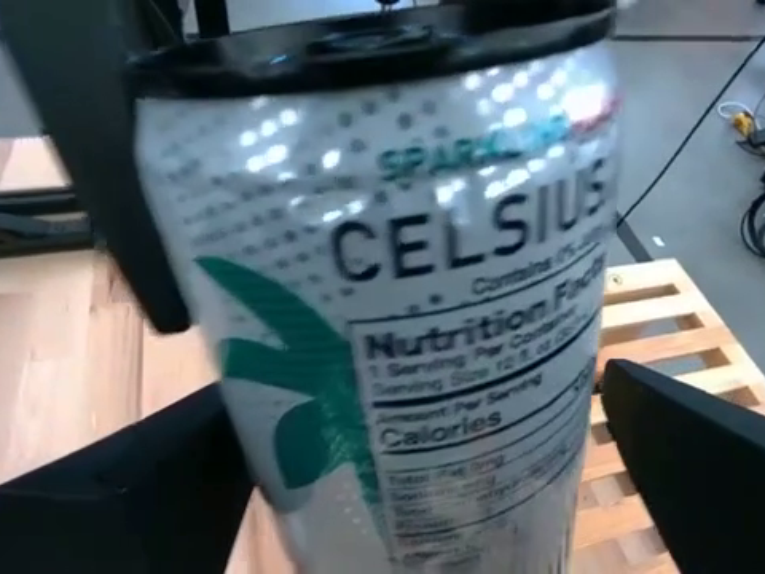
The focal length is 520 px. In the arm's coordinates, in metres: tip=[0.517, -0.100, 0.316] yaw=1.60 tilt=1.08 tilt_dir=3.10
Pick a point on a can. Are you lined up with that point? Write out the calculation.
Can: pixel (400, 303)
Spot straight below the gripper: below the picture
Gap right in the picture ~ -0.017 m
Gap up in the picture ~ -0.025 m, ignoring height (the point only appears above the landing spot because of the viewpoint)
Picture right, in the arm's axes = (cos(yaw), sin(yaw)) = (cos(1.60), sin(1.60)) = (-0.029, 1.000)
Picture up, in the arm's axes = (-sin(yaw), cos(yaw)) = (-1.000, -0.029)
Move = gap right * picture right + gap up * picture up = -0.017 * (-0.029, 1.000) + (-0.025) * (-1.000, -0.029) = (0.025, -0.016) m
Goal = tip + move = (0.517, -0.100) + (0.025, -0.016) = (0.542, -0.116) m
Length of the move = sqrt(0.025**2 + (-0.016)**2) = 0.030 m
Lined up (within 0.02 m)? 0.030 >= 0.02, so no
